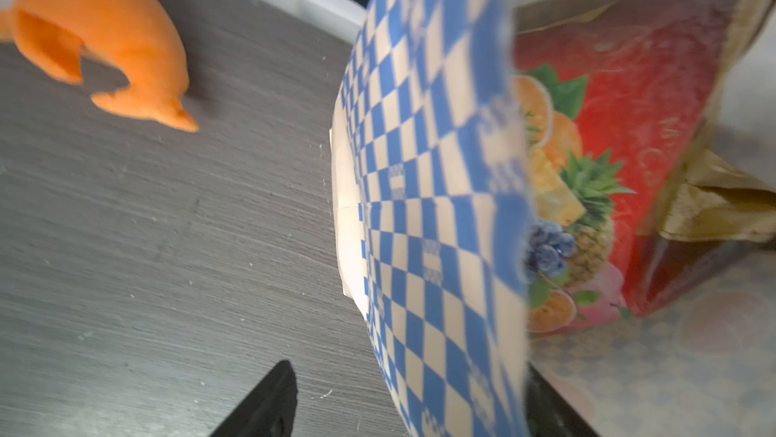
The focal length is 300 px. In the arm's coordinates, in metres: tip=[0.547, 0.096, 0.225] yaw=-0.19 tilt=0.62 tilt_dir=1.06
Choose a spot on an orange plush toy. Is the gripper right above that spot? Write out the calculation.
Orange plush toy: pixel (78, 3)
Where the gripper would land: (366, 287)
Gap right in the picture ~ -0.200 m
Gap up in the picture ~ 0.186 m
Picture right, in the arm's axes = (cos(yaw), sin(yaw)) = (cos(-0.19), sin(-0.19)) = (0.982, -0.189)
Picture up, in the arm's axes = (-sin(yaw), cos(yaw)) = (0.189, 0.982)
Move = gap right * picture right + gap up * picture up = -0.200 * (0.982, -0.189) + 0.186 * (0.189, 0.982) = (-0.161, 0.220) m
Goal = tip + move = (0.547, 0.096) + (-0.161, 0.220) = (0.386, 0.316) m
Length of the move = sqrt((-0.161)**2 + 0.220**2) = 0.273 m
Lined up (within 0.02 m)? 0.273 >= 0.02, so no
